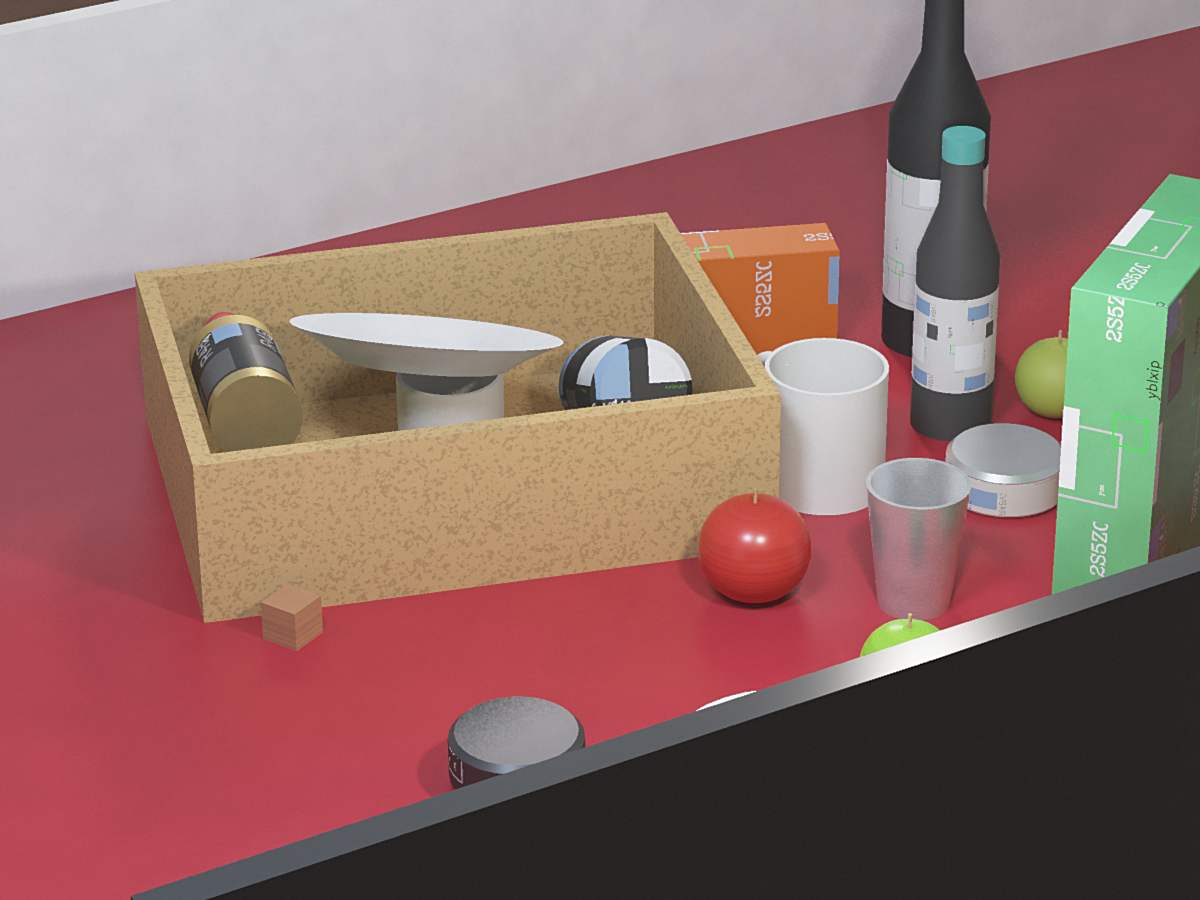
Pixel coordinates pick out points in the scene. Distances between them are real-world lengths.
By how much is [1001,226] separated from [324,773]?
0.939 metres

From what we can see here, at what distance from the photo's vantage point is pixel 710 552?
2.332 m

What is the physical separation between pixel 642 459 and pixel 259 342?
0.933 ft

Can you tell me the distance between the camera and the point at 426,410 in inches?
96.47

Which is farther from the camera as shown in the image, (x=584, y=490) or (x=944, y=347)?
(x=944, y=347)

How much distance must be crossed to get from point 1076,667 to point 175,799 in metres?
0.627

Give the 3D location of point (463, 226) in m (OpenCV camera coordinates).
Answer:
(-0.113, -0.184, 2.886)

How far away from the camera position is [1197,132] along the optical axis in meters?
3.043

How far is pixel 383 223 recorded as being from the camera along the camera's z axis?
288.7 centimetres

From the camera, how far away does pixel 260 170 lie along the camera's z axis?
280.5 cm

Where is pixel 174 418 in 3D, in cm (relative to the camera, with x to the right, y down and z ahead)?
(-28.8, -2.1, 237.2)

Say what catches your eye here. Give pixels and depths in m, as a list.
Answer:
- box (1133,397): 2.153 m
- block (292,617): 2.300 m

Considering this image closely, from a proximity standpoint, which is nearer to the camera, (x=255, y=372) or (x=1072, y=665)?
(x=1072, y=665)

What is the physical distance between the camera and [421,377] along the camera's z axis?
8.227 feet

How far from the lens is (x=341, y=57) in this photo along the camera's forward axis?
110.22 inches

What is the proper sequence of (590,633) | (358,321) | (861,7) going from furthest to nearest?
(861,7) > (358,321) > (590,633)

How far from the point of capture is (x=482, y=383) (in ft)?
8.233

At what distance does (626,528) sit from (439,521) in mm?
132
